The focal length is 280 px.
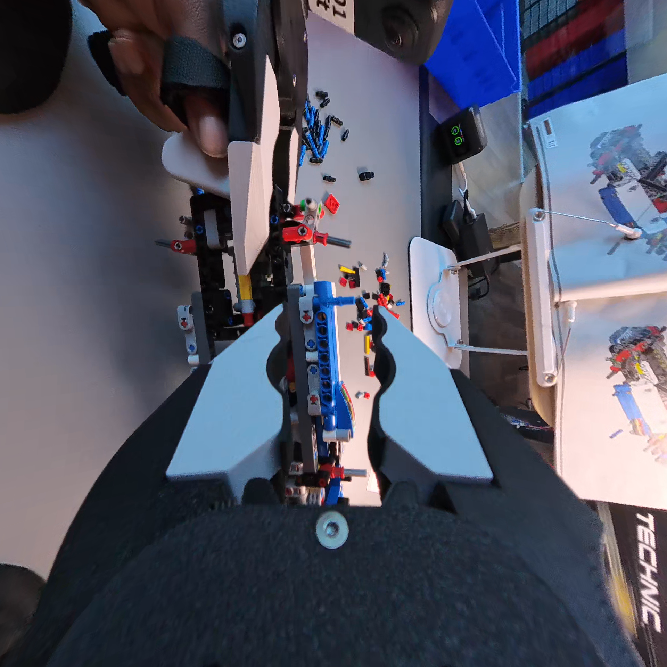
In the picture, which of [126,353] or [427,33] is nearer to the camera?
[427,33]

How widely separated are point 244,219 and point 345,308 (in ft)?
0.676

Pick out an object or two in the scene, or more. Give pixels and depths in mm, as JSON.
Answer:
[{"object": "blue side beam", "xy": [324, 353], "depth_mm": 161}, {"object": "instruction booklet", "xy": [595, 216], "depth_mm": 312}]

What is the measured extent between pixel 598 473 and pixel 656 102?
417mm

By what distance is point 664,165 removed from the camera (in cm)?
29.1

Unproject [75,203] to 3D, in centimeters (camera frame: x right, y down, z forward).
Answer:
(-16.5, -8.3, 17.9)

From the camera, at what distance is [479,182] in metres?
2.454

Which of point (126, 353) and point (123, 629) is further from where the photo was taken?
point (126, 353)

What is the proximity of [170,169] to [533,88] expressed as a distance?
5351 mm

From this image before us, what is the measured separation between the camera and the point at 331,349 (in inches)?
6.38

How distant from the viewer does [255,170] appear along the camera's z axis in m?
0.138

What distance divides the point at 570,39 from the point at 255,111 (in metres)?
5.460

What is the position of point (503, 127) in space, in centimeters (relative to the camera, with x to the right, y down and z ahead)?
(182.7, -221.0, 300.0)

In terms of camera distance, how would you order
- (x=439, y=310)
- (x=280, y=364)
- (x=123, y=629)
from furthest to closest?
(x=439, y=310), (x=280, y=364), (x=123, y=629)

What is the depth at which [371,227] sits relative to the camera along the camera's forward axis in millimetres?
378

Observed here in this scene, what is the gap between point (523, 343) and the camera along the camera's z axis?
318.8 centimetres

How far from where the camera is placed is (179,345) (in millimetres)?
216

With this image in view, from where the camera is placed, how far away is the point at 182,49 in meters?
0.123
